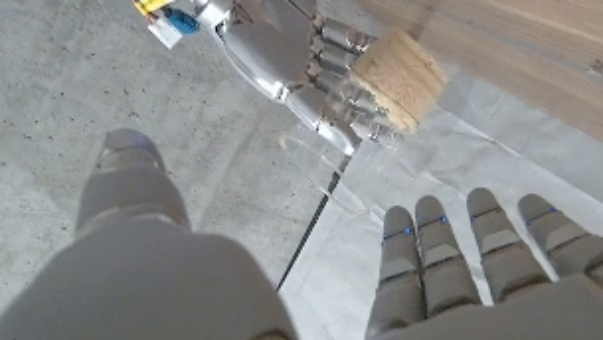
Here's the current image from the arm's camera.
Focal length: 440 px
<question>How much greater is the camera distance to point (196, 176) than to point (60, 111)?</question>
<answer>Roughly 17 cm</answer>
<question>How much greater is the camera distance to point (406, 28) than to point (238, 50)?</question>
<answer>Roughly 50 cm</answer>
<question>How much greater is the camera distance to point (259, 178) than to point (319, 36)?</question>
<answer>Roughly 67 cm</answer>
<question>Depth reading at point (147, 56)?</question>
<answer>Roughly 86 cm</answer>
